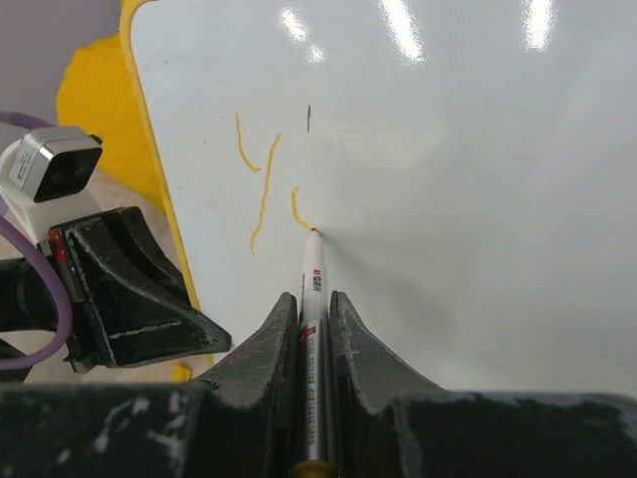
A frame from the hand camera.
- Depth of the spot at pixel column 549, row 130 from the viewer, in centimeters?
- 13.9 centimeters.
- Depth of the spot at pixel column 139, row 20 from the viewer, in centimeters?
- 20.3 centimeters.
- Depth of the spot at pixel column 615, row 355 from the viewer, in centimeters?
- 16.1 centimeters.
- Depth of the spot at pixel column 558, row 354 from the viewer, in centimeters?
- 17.3 centimeters.
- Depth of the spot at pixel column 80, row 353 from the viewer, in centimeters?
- 28.2 centimeters.
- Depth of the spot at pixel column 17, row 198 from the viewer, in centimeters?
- 26.8 centimeters.
